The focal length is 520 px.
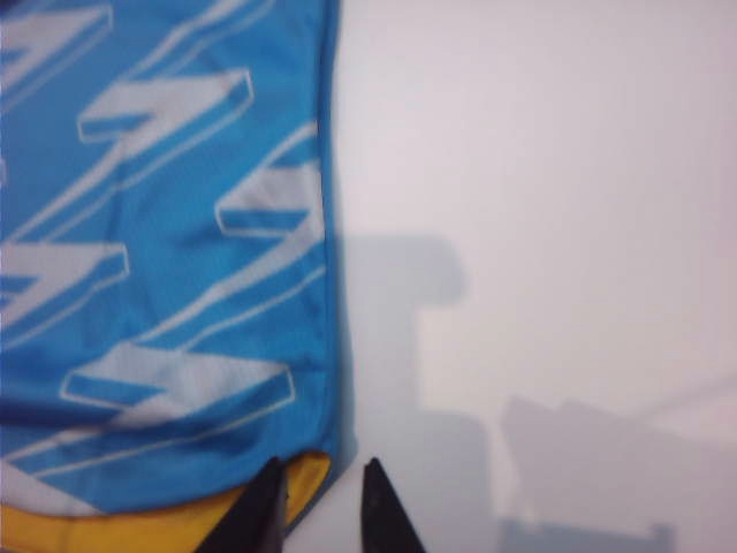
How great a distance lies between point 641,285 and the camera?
15.5 cm

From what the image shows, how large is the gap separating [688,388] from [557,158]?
7.8cm

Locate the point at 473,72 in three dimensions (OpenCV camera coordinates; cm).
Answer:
(3.4, -7.0, 18.1)

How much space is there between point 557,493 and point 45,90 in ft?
0.896

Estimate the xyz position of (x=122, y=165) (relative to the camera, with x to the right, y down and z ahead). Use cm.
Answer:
(-10.7, -4.6, 22.3)

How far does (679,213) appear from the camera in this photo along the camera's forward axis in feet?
0.507

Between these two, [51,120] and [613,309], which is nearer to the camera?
[613,309]

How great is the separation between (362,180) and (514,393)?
0.090 metres

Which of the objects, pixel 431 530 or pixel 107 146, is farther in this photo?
pixel 107 146

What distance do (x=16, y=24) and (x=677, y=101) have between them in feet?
0.976

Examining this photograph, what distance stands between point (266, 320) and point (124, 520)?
91 mm

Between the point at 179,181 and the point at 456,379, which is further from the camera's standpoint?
the point at 179,181

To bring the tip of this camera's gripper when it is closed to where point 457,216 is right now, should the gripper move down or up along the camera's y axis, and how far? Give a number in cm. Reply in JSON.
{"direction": "up", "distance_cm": 5.7}

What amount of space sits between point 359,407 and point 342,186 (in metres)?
0.079

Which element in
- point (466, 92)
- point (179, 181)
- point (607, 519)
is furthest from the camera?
point (179, 181)

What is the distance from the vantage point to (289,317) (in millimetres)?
187

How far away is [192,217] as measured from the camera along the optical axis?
0.678 feet

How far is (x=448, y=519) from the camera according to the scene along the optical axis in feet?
0.542

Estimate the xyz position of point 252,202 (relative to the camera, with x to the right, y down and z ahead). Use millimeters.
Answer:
(-46, -27, 197)

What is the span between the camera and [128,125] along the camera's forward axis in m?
0.225

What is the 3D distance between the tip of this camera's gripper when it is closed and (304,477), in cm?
8.4

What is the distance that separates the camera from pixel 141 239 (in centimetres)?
21.5

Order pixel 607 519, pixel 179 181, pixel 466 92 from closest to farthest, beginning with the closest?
1. pixel 607 519
2. pixel 466 92
3. pixel 179 181

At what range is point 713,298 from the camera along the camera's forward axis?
149 millimetres

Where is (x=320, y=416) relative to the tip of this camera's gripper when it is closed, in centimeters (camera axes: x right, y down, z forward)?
(-0.9, 0.9, 7.6)

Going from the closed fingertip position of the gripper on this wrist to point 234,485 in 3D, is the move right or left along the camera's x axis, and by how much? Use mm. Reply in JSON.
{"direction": "left", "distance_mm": 39}

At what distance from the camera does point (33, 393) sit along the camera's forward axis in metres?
0.203
